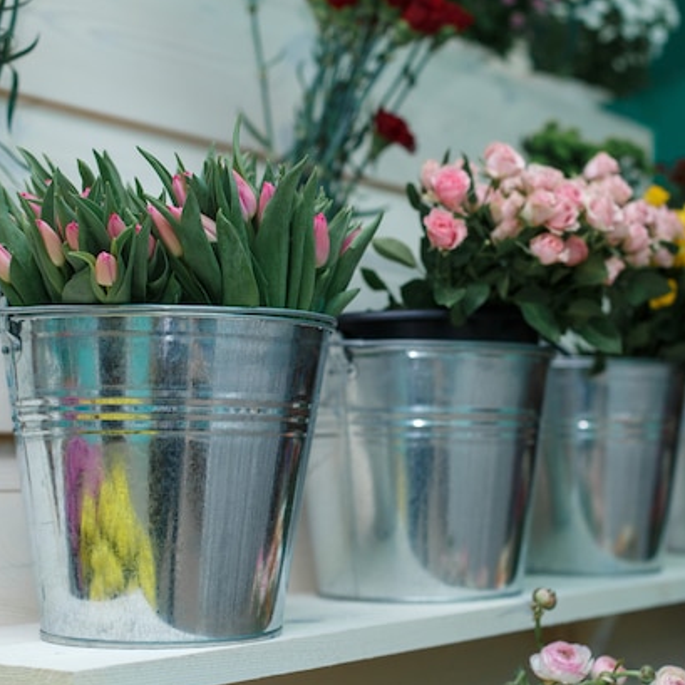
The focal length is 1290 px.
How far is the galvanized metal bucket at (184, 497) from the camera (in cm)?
85.3
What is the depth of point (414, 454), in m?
1.113
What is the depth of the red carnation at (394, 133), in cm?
134.2
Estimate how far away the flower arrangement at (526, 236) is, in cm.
114.4
